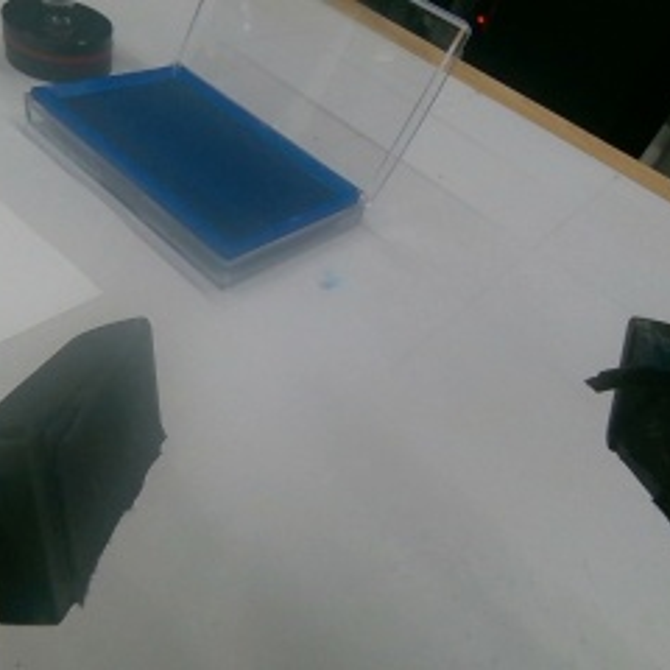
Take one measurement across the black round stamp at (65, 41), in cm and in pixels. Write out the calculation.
Physical span ≈ 5.0 cm
Edges: (4, 41), (110, 41)
Span in the image = 110 - 4 = 106 px
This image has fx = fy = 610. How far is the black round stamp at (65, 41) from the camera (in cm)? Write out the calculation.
Depth = focal length · physical span / span in the image = 610 · 5.0 / 106 = 28.8 cm
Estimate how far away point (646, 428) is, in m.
0.086
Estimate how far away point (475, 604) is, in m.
0.172
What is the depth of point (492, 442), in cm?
21.7
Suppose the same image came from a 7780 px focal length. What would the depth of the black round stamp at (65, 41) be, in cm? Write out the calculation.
Depth = focal length · physical span / span in the image = 7780 · 5.0 / 106 = 367.0 cm
